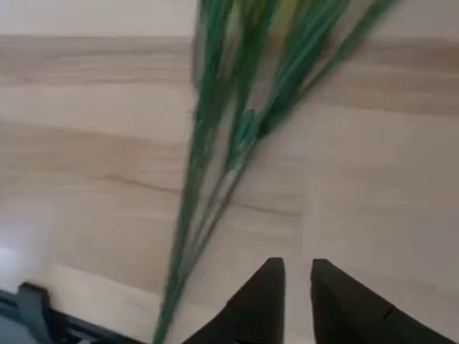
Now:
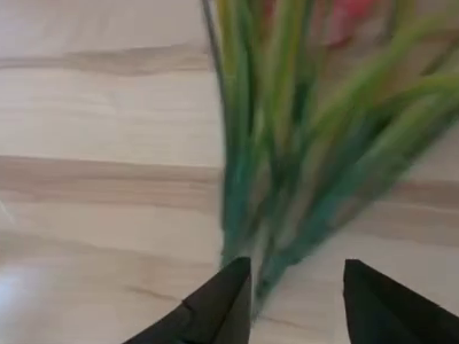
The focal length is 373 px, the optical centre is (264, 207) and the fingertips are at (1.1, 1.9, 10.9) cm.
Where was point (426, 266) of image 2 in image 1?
[392, 135]
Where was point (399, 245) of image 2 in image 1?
[367, 113]
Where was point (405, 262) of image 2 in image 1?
[372, 131]
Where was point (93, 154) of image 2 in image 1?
[77, 27]
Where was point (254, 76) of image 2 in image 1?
out of view
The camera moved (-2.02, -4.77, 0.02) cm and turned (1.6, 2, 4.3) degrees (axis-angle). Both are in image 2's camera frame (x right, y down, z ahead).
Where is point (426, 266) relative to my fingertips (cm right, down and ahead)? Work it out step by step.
In image 1: (392, 135)
Lens distortion: small
Without the rotation = (392, 135) rotated by (-1.6, -2, -4.3) degrees = (372, 138)
Disparity in y = 138 − 266 = -128 px
Pixels from centre = 138 − 207 = -69 px
Depth = (focal length × move down − pixels from centre × move ahead) / disparity = (373 × (-4.77) − (-69) × 0.02) / (-128) = (-1779.21 − (-1.38)) / (-128) = -1777.83 / (-128) = 13.9 cm
Right of the camera = (x − centre x) × depth / focal length = (426 − 264) × 13.9 / 373 = 6.0 cm
Down from the camera = (y − centre y) × depth / focal length = (266 − 207) × 13.9 / 373 = 2.2 cm
Offset = (right, down, depth) − fingertips = (6.0, 2.2, 13.9) − (1.1, 1.9, 10.9) = (4.9, 0.3, 3.0) cm
Between the fingers? no
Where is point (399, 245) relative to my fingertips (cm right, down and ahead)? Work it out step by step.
In image 1: (367, 113)
Lens distortion: small
Without the rotation = (367, 113) rotated by (-1.6, -2, -4.3) degrees = (346, 118)
Disparity in y = 118 − 245 = -127 px
Pixels from centre = 118 − 207 = -89 px
Depth = (focal length × move down − pixels from centre × move ahead) / disparity = (373 × (-4.77) − (-89) × 0.02) / (-127) = (-1779.21 − (-1.78)) / (-127) = -1777.43 / (-127) = 14.0 cm
Right of the camera = (x − centre x) × depth / focal length = (399 − 264) × 14.0 / 373 = 5.1 cm
Down from the camera = (y − centre y) × depth / focal length = (245 − 207) × 14.0 / 373 = 1.4 cm
Offset = (right, down, depth) − fingertips = (5.1, 1.4, 14.0) − (1.1, 1.9, 10.9) = (4.0, -0.5, 3.1) cm
Between the fingers? no
